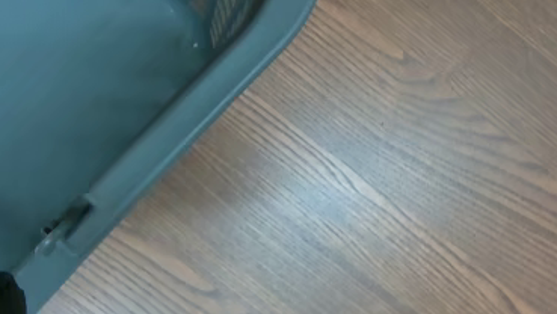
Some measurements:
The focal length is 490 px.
Q: Please tell me the depth of the point at (156, 80) as seen from the camera. Report lengths in centimeters.
A: 44.4
Q: Please estimate how far the point at (447, 261) lies from the point at (507, 73). Report lengths in centimeters.
A: 19.7
Q: What's the distance to the point at (447, 261) from the camera position in centimeters?
A: 47.7
Q: Please report the distance between the lens and the point at (369, 286). Report lengths in centimeters.
A: 46.9
Q: please estimate depth for the point at (319, 32)
Report lengths in centimeters.
A: 46.4
Q: Has the point at (507, 73) got more than 100 cm of space between it and the camera? Answer yes or no.
A: No.
